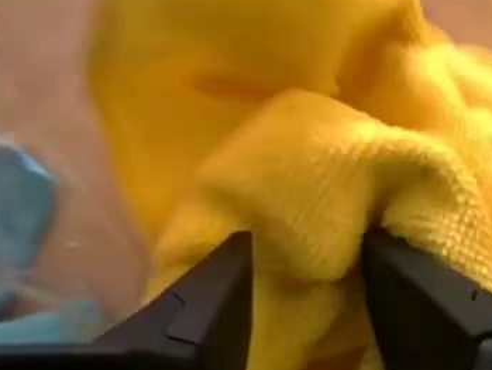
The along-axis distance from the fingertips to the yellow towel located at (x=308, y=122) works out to 10 mm.
